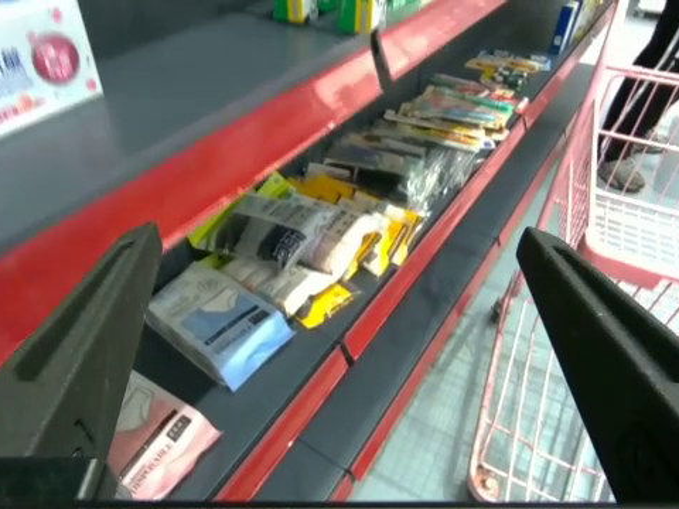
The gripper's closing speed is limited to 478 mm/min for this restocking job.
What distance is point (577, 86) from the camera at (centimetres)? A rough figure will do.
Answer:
204 cm
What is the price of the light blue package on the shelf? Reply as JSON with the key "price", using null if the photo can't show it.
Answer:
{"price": null}
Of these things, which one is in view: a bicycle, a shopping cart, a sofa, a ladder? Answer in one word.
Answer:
Cart
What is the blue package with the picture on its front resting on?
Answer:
A dark, red-edged shelf
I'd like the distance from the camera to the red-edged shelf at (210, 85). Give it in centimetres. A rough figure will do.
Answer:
31 cm
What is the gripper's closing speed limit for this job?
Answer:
The gripper's closing speed is limited to 478 mm/min.
